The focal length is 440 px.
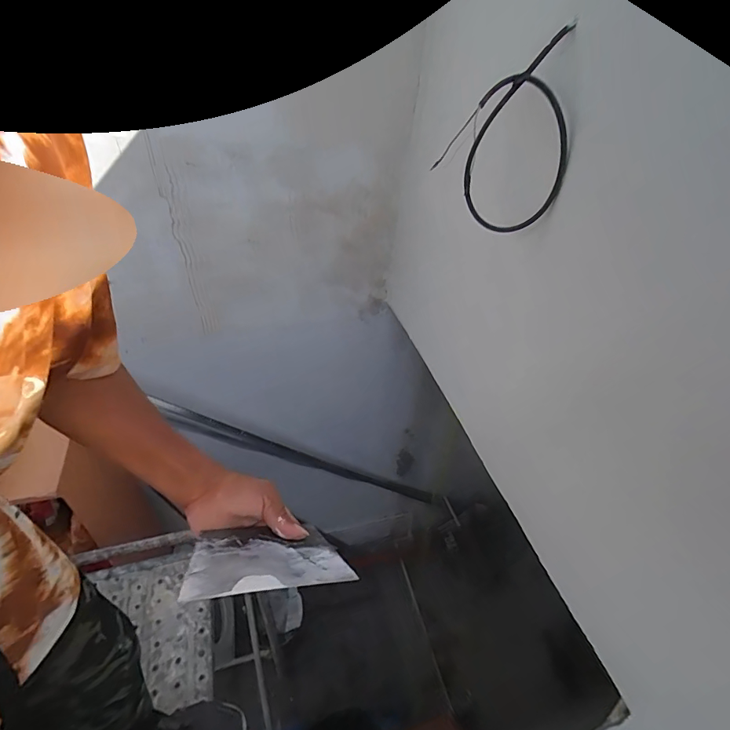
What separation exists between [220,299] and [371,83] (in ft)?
2.950

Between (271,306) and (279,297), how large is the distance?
0.224 ft

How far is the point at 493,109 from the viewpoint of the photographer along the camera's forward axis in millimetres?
756

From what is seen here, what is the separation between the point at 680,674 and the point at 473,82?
105.8cm

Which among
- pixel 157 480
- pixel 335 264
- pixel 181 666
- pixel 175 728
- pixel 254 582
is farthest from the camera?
pixel 335 264

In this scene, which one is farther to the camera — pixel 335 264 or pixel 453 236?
pixel 335 264

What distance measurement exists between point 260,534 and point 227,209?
4.024 ft

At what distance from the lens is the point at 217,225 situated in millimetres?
1436

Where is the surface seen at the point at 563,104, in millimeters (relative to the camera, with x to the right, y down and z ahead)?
(298, -390, 660)

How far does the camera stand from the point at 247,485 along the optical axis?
0.454 meters

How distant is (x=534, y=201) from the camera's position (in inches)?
28.63

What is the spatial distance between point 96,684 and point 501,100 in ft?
3.611

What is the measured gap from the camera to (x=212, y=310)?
5.554 ft

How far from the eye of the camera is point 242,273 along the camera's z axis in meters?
1.581

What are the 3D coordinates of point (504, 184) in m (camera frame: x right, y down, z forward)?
(0.242, -0.313, 0.765)

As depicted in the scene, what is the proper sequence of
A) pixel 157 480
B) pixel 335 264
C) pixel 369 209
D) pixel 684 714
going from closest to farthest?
pixel 157 480 < pixel 684 714 < pixel 369 209 < pixel 335 264

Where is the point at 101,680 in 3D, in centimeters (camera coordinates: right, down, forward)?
(-38.4, 45.9, 64.2)

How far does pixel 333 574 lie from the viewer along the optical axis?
407mm

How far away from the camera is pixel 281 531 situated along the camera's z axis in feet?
1.446

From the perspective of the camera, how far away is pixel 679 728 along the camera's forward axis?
718mm

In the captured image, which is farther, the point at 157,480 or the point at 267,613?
the point at 267,613

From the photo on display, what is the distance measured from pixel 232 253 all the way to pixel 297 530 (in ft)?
4.064
